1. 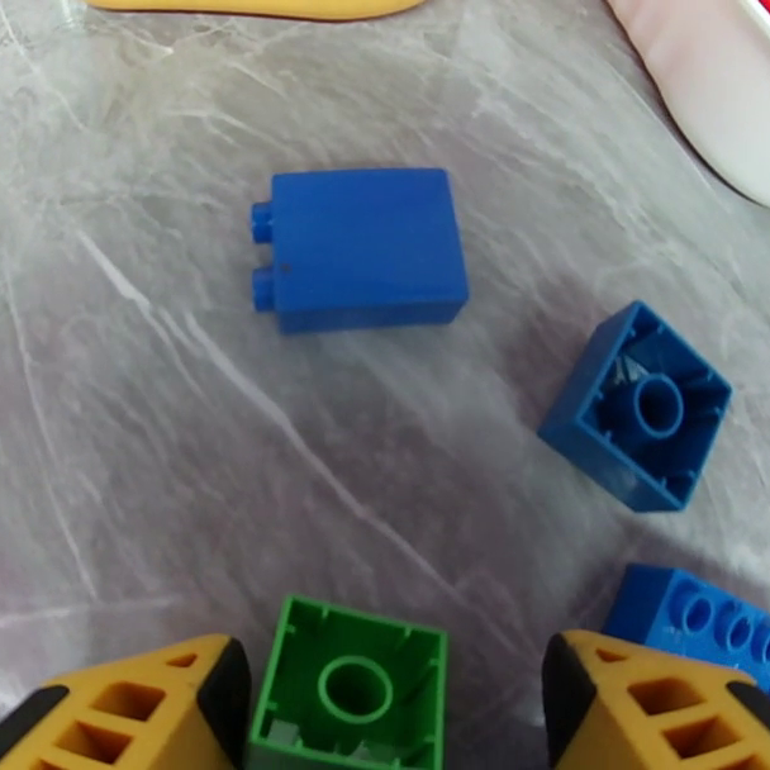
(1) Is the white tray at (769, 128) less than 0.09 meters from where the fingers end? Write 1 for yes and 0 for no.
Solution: 0
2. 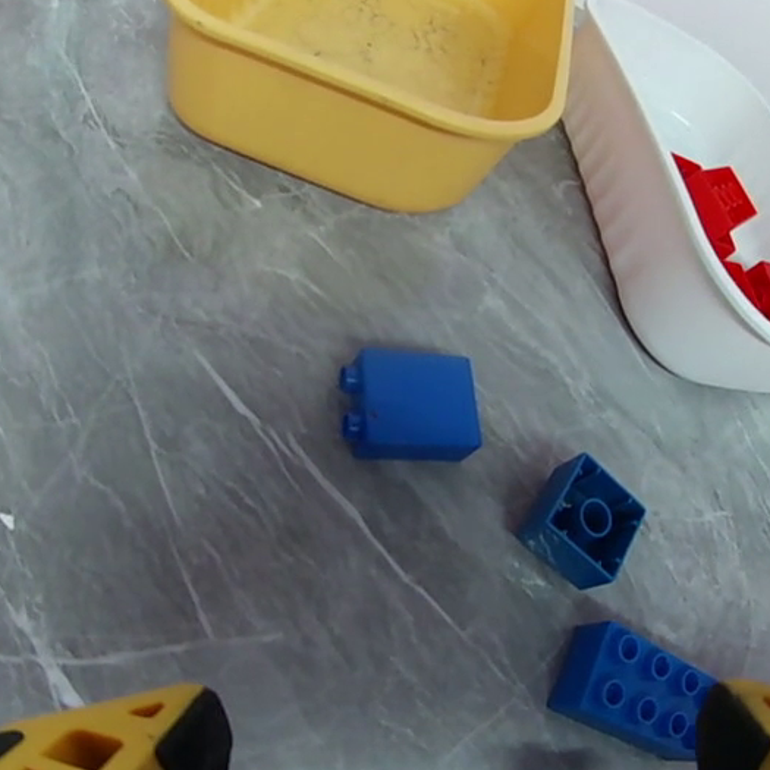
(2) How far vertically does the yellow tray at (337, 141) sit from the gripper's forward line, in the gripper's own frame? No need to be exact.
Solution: Up: 0.08 meters
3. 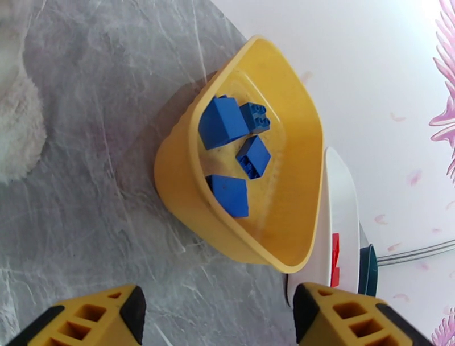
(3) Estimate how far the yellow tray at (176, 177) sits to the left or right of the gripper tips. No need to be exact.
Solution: Left: 0.03 meters
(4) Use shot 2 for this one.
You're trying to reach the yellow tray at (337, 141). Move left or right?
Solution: Left
